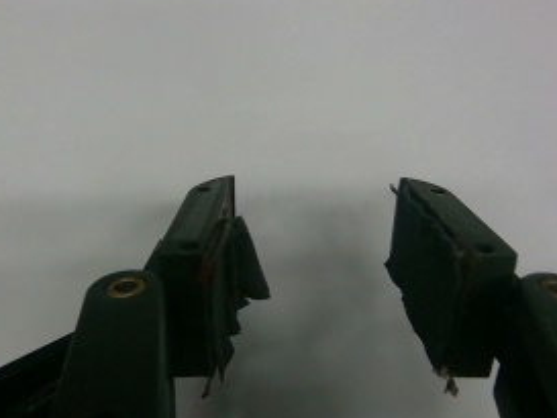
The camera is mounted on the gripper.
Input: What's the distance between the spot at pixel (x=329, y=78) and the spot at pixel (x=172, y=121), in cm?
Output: 6.6 cm
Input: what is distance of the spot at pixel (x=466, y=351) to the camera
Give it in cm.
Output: 7.8 cm
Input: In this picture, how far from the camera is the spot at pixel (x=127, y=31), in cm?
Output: 18.9 cm
